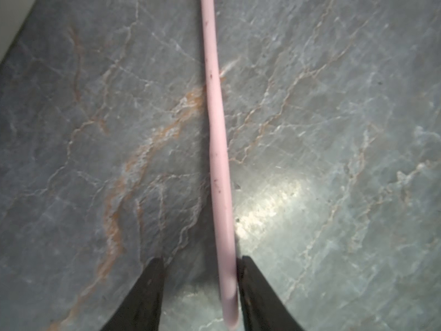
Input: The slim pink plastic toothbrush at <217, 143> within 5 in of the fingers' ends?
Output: Yes
